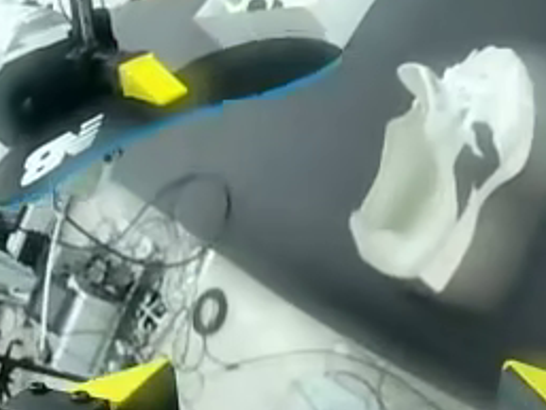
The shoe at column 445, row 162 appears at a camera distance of 37.6 cm.
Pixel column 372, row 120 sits 58.2 cm from the camera.
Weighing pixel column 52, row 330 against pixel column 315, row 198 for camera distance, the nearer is pixel column 315, row 198.
